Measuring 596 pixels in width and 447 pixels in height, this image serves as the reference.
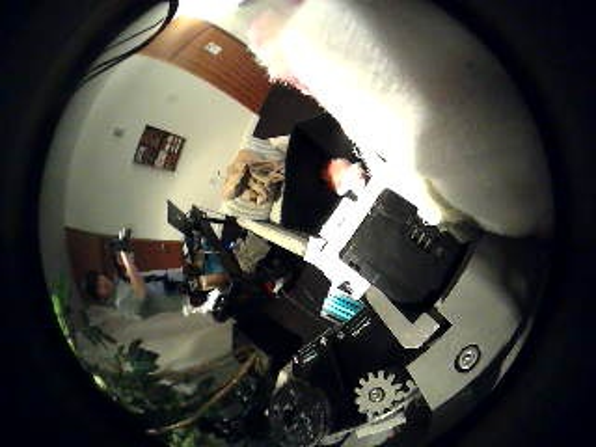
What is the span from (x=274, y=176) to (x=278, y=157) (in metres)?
0.183

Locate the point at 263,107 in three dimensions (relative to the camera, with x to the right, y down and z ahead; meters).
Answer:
(-0.665, -2.382, 2.404)

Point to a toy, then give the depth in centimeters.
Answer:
(339, 174), 43.8 centimeters

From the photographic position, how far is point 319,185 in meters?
0.438

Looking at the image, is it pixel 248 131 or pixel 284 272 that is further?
pixel 248 131

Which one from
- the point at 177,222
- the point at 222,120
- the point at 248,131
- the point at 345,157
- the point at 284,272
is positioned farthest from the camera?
the point at 248,131

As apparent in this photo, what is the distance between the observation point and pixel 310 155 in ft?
1.287

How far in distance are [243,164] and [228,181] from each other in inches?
6.37

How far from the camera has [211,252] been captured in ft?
2.777

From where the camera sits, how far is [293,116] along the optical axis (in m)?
1.832

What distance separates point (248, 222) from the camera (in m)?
1.110

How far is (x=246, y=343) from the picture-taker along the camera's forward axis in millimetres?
1048

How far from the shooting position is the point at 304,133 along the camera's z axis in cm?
36.3

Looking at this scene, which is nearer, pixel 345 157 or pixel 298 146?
pixel 298 146

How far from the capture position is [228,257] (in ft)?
2.838

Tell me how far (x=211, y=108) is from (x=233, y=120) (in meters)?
0.463

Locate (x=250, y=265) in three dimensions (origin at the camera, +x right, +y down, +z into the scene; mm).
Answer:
(-452, 456, 1349)

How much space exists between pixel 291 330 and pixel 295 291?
0.488m
